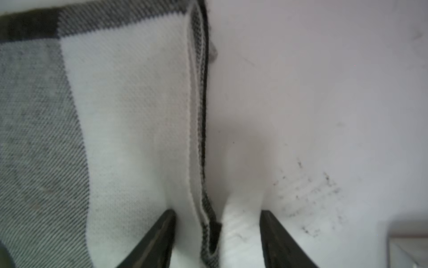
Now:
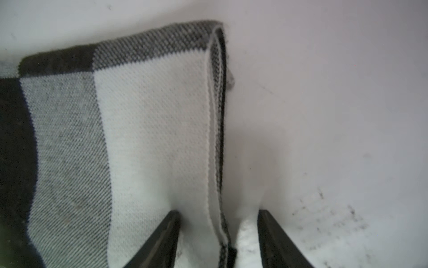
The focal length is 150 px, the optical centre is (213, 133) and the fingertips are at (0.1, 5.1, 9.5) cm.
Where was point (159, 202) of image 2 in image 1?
[143, 180]
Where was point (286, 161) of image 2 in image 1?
[268, 134]
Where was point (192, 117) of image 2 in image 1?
[172, 87]
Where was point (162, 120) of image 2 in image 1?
[140, 92]
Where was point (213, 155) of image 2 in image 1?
[195, 128]
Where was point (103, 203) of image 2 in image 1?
[79, 185]
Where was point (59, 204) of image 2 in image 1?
[25, 190]
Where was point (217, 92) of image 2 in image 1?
[199, 64]
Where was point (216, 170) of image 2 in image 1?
[198, 142]
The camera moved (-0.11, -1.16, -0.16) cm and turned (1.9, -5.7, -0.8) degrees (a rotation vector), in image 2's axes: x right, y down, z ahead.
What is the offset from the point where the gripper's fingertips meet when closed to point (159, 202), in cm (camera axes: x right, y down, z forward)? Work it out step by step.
Same point in image 1: (143, 180)
Lens distortion: small, but non-square pixels can throw off triangulation
Depth by eye: about 9.3 cm
Right of the camera: about -3.4 cm
Down from the camera: about 3.9 cm
From the fingertips = (right, down, depth) - fingertips = (-3.4, 3.9, 9.3) - (0.1, 5.1, 9.5) = (-3.5, -1.2, -0.2) cm
Is that point where the fingertips would close? maybe
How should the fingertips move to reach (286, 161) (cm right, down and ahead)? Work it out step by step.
Same point in image 1: (268, 134)
Lens distortion: small, but non-square pixels can throw off triangulation
Depth by eye: about 8.6 cm
Right of the camera = (x - centre x) * depth / focal length = (286 - 213) * 8.6 / 150 = 4.2 cm
Down from the camera = (y - centre y) * depth / focal length = (161 - 133) * 8.6 / 150 = 1.6 cm
From the fingertips = (right, down, depth) - fingertips = (4.2, 1.6, 8.6) - (0.1, 5.1, 9.5) = (4.1, -3.5, -0.9) cm
Is that point where the fingertips would close? no
